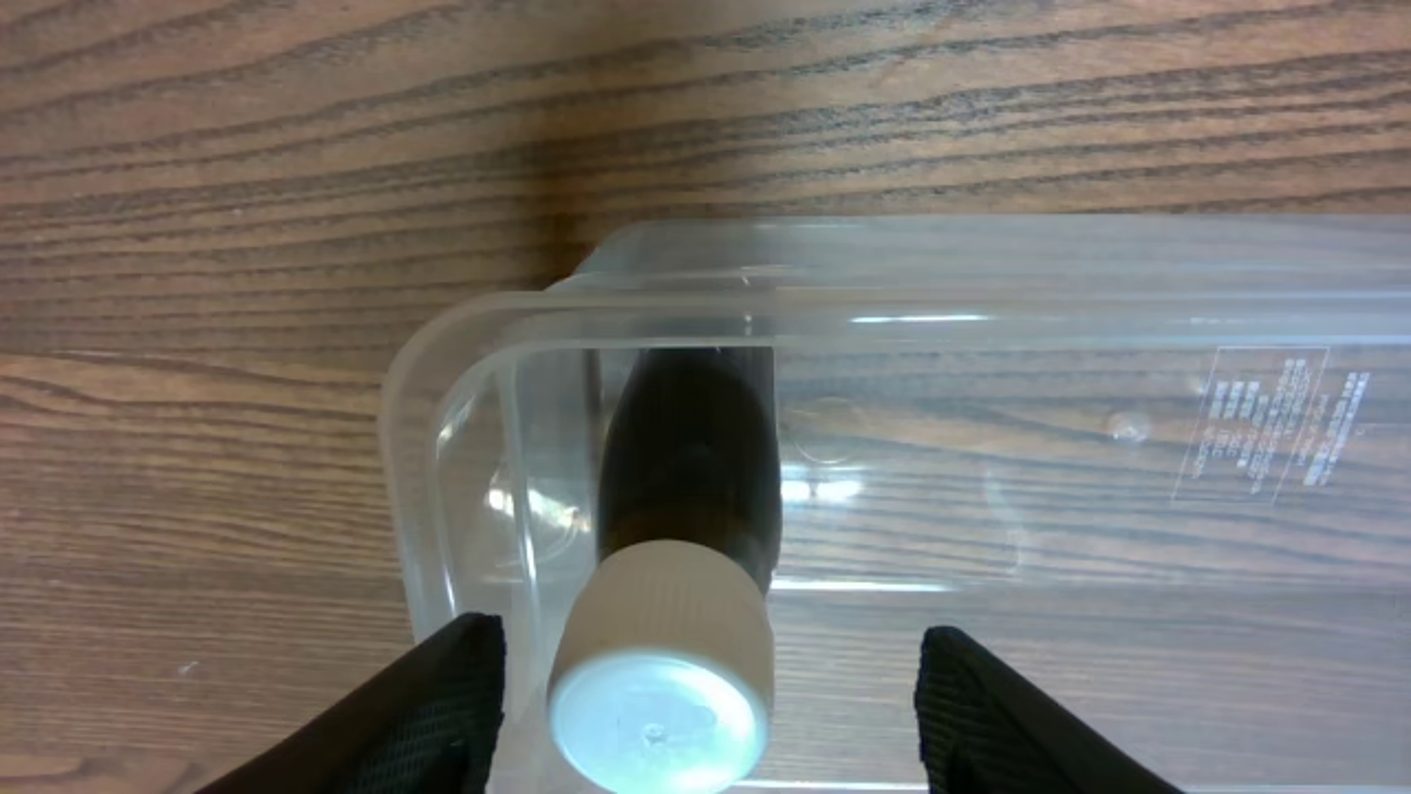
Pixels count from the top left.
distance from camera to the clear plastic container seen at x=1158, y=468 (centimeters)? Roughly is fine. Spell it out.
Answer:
Twenty-one centimetres.
